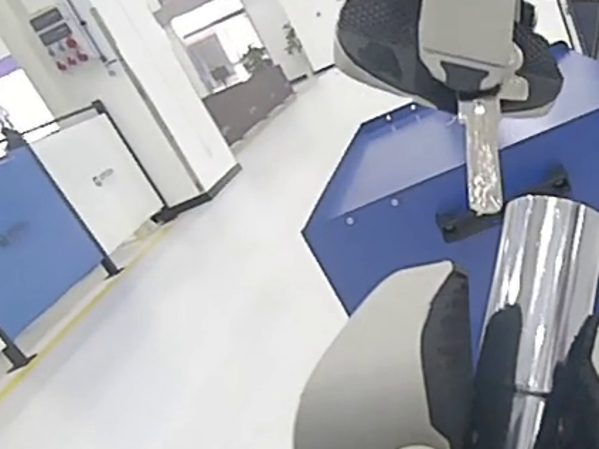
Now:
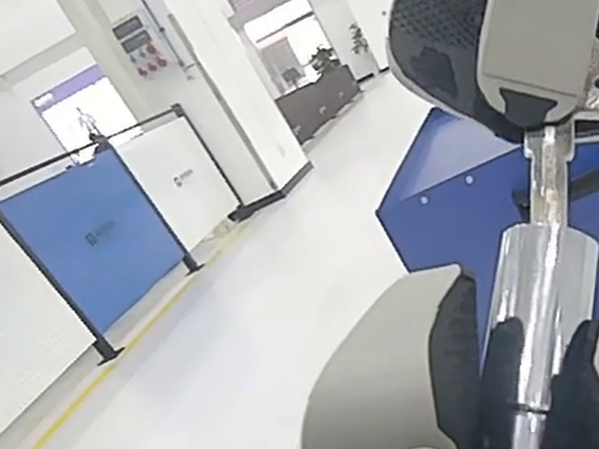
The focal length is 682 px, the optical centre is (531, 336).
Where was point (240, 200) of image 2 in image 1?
[163, 201]
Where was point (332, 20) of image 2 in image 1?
[264, 19]
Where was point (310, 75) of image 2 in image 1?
[241, 74]
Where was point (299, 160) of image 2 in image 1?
[227, 162]
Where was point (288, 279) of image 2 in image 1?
[213, 285]
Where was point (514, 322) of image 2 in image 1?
moved
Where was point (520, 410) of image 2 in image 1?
moved
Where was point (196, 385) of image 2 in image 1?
[114, 394]
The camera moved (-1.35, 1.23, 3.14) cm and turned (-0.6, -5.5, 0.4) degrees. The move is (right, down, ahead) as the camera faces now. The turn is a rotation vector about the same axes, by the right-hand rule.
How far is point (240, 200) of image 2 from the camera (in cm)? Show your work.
Match in image 1: (163, 201)
Lens distortion: too large to triangulate
Depth by eye ≈ 619.1 cm
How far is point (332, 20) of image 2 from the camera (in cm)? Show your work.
Match in image 1: (264, 19)
Lens distortion: too large to triangulate
Depth by eye ≈ 688.6 cm
